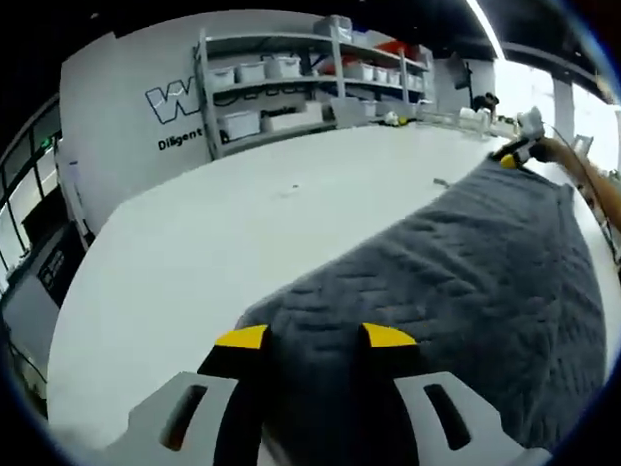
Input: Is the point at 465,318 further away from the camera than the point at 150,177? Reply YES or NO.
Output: NO.
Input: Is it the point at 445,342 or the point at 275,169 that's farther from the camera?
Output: The point at 275,169.
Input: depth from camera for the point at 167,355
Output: 111 mm.
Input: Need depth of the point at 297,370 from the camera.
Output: 99 mm.
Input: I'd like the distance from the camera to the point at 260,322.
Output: 130 mm.
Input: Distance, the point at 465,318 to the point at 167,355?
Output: 211 mm.
